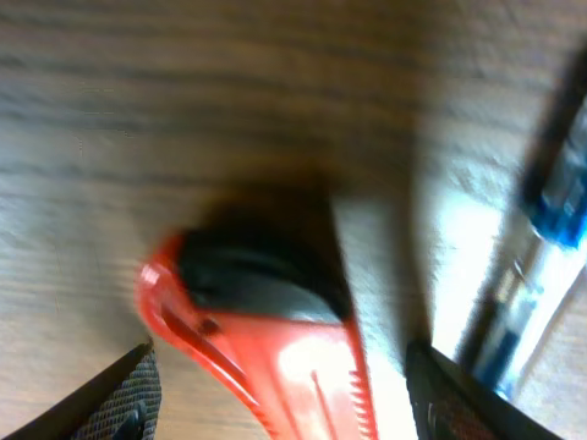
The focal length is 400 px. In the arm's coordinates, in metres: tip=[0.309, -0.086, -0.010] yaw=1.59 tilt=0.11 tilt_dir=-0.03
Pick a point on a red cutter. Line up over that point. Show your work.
Red cutter: pixel (302, 348)
Going straight down, the gripper lands at: (285, 364)
Gap right in the image ≈ 0.004 m
Gap up in the image ≈ 0.016 m
Image right, in the arm's axes = (cos(yaw), sin(yaw)) = (cos(1.59), sin(1.59)) = (-0.019, 1.000)
Image up, in the arm's axes = (-sin(yaw), cos(yaw)) = (-1.000, -0.019)
Move = gap right · image right + gap up · image up = 0.004 · (-0.019, 1.000) + 0.016 · (-1.000, -0.019) = (-0.016, 0.004) m
New position = tip + move = (0.309, -0.086) + (-0.016, 0.004) = (0.293, -0.082) m
Distance to move = √((-0.016)² + 0.004²) = 0.016 m
Already lined up (within 0.02 m)? 0.016 < 0.02, so yes
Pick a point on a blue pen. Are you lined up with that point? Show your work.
Blue pen: pixel (565, 209)
Going straight down, the gripper lands at: (285, 364)
Gap right in the image ≈ 0.048 m
Gap up in the image ≈ 0.046 m
Image right, in the arm's axes = (cos(yaw), sin(yaw)) = (cos(1.59), sin(1.59)) = (-0.019, 1.000)
Image up, in the arm's axes = (-sin(yaw), cos(yaw)) = (-1.000, -0.019)
Move = gap right · image right + gap up · image up = 0.048 · (-0.019, 1.000) + 0.046 · (-1.000, -0.019) = (-0.047, 0.047) m
New position = tip + move = (0.309, -0.086) + (-0.047, 0.047) = (0.262, -0.039) m
Distance to move = √((-0.047)² + 0.047²) = 0.066 m
Lined up (within 0.02 m)? 0.066 ≥ 0.02, so no
